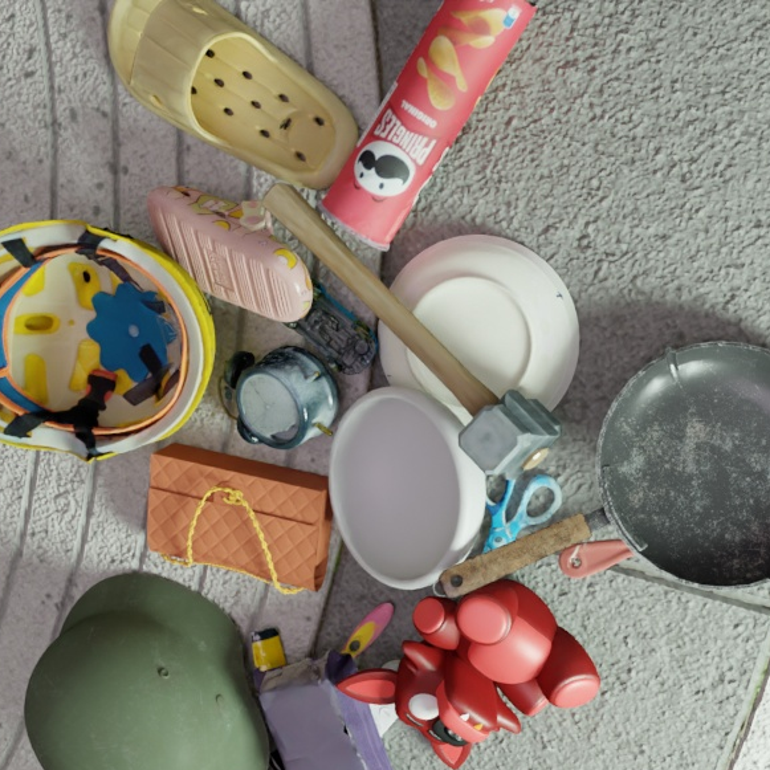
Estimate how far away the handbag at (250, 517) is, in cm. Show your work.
Edges: (146, 500), (331, 541)
Physical size ≈ 17.8 cm
Apparent size = √((331 - 146)² + (541 - 500)²) = 189 px
Focal length ≈ 1220 px
Distance = focal length · physical size / apparent size = 1220 · 17.8 / 189 = 114.9 cm
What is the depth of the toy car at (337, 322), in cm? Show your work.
Edges: (315, 282), (366, 370)
Physical size ≈ 9.2 cm
Apparent size = √((366 - 315)² + (370 - 282)²) = 102 px
Distance = focal length · physical size / apparent size = 1220 · 9.2 / 102 = 110.0 cm
